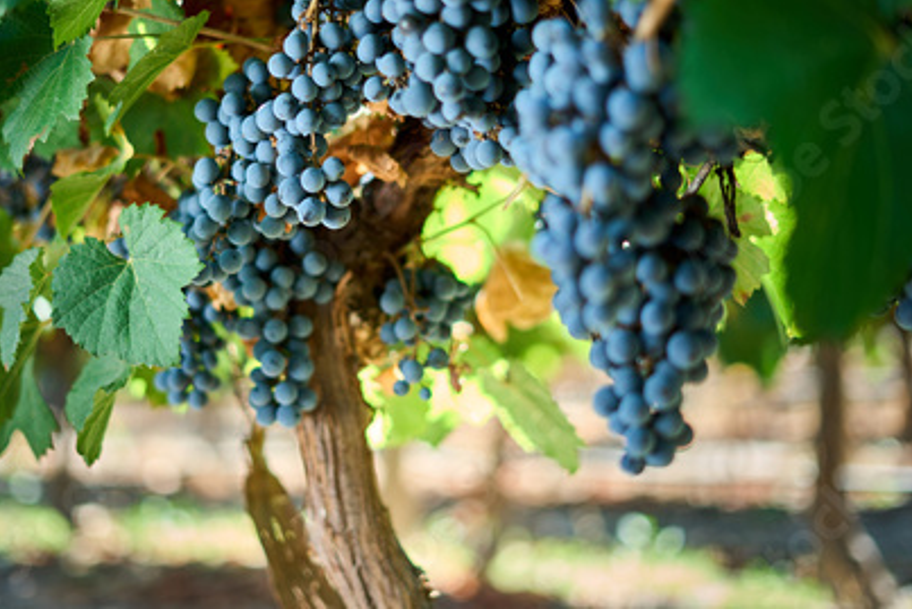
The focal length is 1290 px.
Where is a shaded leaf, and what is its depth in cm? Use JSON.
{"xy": [127, 290], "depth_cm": 67.7}
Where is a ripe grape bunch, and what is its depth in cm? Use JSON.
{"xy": [625, 220], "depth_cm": 51.1}
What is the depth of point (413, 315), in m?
0.795
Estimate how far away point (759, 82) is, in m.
0.452
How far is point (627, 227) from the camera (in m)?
0.511
